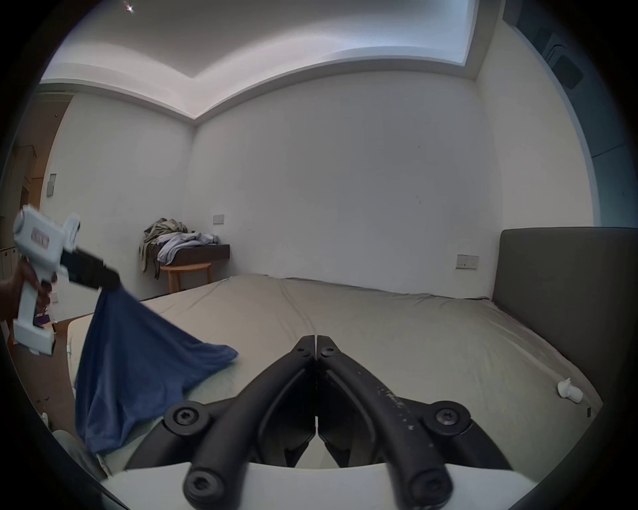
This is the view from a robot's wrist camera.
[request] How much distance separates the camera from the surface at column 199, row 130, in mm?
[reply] ~1808 mm.
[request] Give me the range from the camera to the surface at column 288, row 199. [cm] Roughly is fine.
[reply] ~144 cm.
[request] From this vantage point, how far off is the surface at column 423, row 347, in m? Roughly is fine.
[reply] ~0.56 m.
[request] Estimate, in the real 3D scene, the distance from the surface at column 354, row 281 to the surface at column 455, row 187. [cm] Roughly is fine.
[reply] ~99 cm.
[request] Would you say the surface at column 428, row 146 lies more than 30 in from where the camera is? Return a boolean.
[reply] True
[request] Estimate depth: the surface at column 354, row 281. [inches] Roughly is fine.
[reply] ~52 in.
